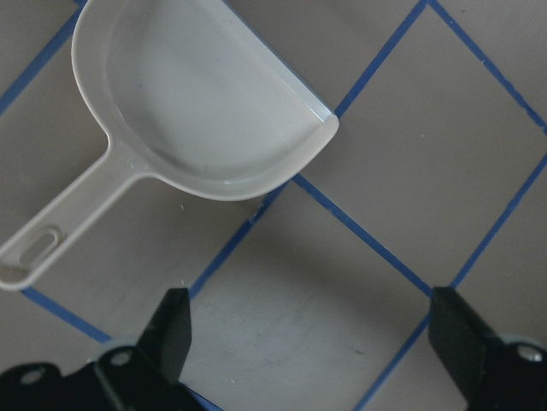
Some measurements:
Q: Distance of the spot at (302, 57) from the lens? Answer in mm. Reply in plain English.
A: Measured from the camera, the spot at (302, 57) is 397 millimetres away.
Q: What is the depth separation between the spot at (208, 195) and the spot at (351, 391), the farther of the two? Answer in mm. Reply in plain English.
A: The spot at (351, 391) is more remote from the camera than the spot at (208, 195) by 67 millimetres.
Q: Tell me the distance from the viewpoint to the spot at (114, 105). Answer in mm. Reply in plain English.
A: The estimated depth of the spot at (114, 105) from the camera is 357 millimetres.
